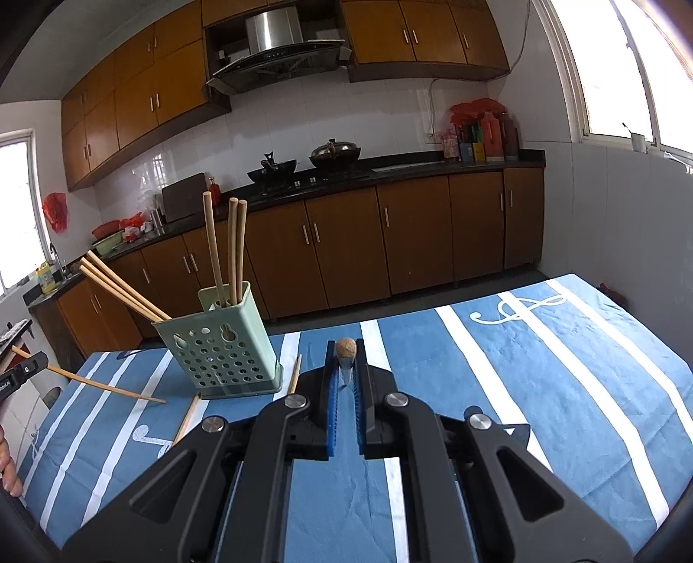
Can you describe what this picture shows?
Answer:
A black gripper reaches over a table covered with a blue and white striped cloth, where a green perforated holder has chopsticks in it, in a kitchen with brown cabinets.
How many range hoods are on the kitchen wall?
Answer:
Just one.
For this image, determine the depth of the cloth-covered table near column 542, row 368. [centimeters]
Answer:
Maybe 26.4 centimeters.
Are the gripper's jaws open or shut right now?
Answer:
The gripper is nearly closed, with its jaws close together.
